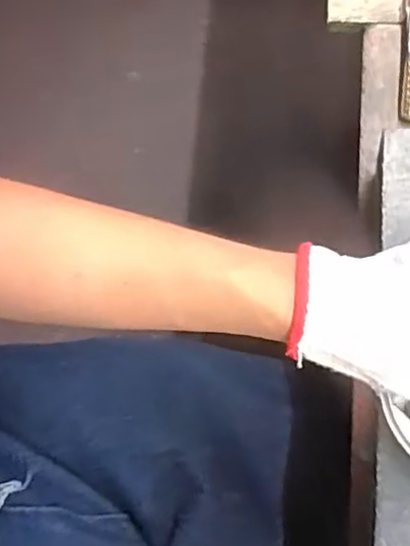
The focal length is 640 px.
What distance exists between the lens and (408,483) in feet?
1.15

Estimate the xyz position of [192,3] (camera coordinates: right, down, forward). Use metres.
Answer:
(-0.021, -0.586, 1.408)

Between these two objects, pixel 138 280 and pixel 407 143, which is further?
pixel 407 143

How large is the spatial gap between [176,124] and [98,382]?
1065mm

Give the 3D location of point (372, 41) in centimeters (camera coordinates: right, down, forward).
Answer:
(13.9, -18.9, 50.8)

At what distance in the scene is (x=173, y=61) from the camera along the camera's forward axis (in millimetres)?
1452

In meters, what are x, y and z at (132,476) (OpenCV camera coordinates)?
(-0.049, 0.145, 0.465)

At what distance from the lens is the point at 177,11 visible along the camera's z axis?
4.657 feet

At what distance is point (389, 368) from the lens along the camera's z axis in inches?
12.19

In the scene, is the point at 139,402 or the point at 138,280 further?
the point at 139,402

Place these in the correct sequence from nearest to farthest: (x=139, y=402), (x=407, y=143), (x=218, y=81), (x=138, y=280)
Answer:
(x=138, y=280) → (x=407, y=143) → (x=139, y=402) → (x=218, y=81)

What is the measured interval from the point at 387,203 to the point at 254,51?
105.7 centimetres

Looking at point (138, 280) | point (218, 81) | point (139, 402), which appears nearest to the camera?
point (138, 280)

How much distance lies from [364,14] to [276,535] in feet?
1.40

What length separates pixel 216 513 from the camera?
1.491 feet

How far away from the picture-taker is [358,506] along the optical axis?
41.5cm

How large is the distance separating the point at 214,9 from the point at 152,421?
1142 mm

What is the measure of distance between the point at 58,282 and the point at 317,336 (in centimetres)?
13.6

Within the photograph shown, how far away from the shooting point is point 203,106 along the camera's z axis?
4.726 ft

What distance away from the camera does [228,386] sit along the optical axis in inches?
20.78

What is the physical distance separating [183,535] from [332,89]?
105.9 cm

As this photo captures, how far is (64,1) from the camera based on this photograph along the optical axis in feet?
4.92
